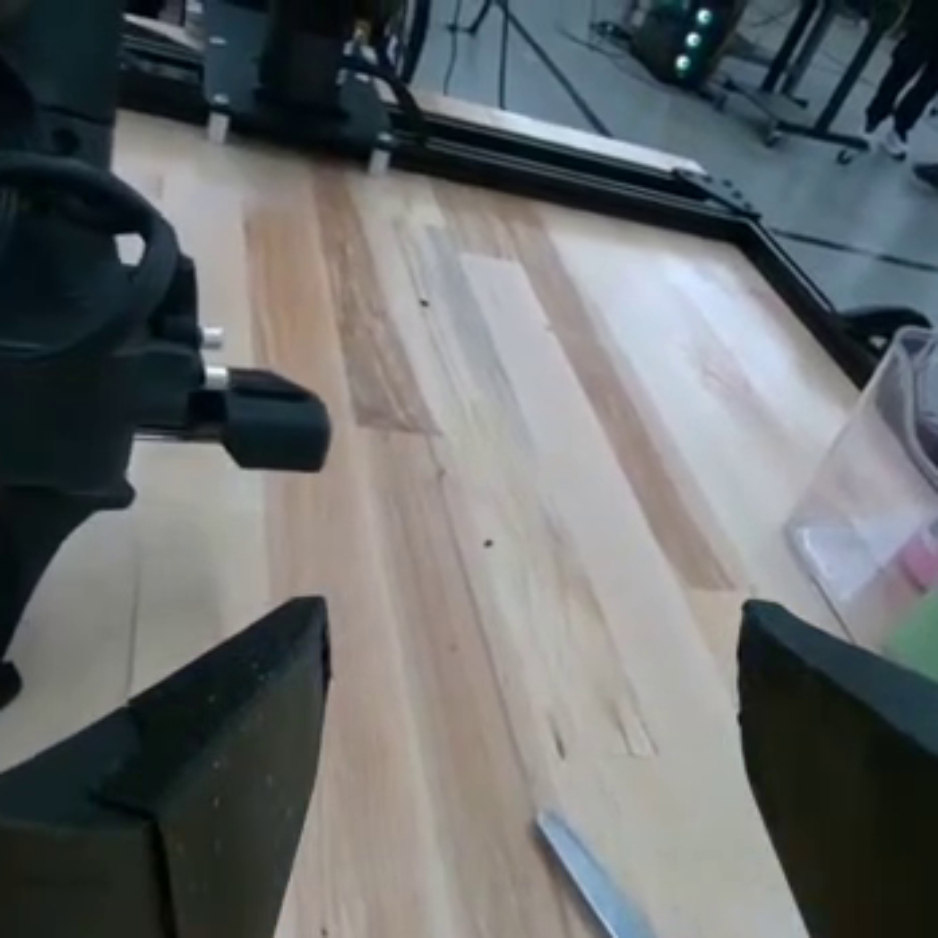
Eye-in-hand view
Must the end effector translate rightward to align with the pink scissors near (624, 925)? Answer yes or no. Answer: yes
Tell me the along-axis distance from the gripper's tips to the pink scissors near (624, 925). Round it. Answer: 4 in.
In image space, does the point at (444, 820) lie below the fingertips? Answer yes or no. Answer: Yes.
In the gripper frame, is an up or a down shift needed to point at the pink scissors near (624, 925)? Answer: Down.
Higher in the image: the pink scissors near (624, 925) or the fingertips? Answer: The fingertips.
